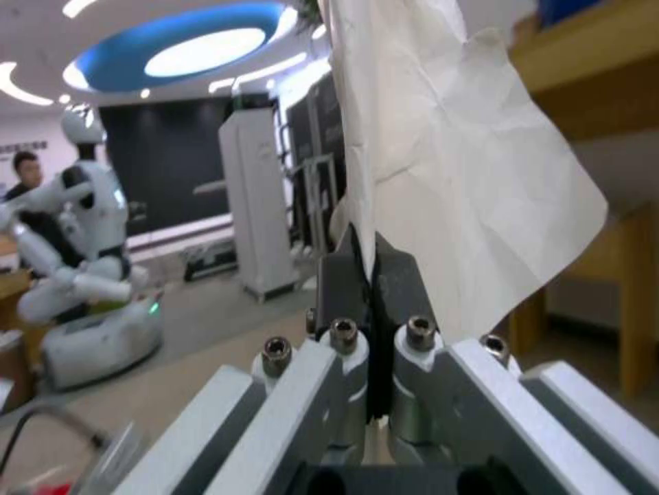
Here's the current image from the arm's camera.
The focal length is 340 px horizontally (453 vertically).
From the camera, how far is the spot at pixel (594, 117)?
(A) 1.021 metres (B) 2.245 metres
A
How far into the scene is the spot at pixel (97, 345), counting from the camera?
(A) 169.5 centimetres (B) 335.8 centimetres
A
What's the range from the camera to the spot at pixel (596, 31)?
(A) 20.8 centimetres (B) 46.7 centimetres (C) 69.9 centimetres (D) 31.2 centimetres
C
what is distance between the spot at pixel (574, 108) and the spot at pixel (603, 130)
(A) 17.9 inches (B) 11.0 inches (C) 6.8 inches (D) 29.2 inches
C
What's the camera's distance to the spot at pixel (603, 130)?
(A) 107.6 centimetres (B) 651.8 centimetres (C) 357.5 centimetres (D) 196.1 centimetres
A
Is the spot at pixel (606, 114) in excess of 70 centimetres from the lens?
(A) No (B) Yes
B
